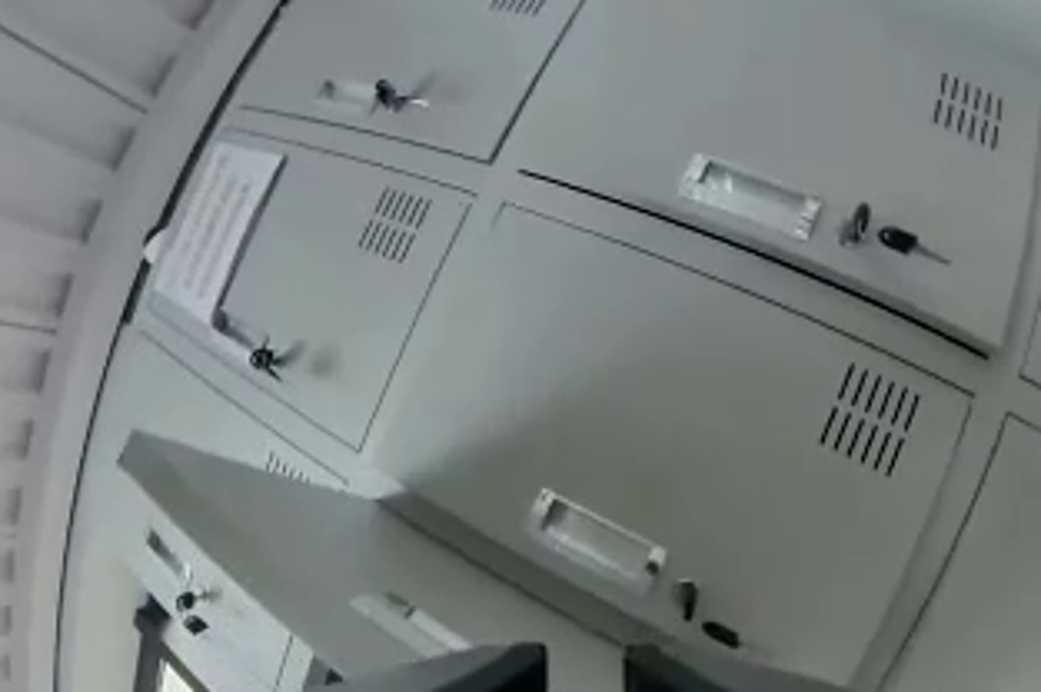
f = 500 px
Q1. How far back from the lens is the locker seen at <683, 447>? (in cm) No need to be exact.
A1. 37 cm

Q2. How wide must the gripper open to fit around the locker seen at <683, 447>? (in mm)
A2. 252 mm

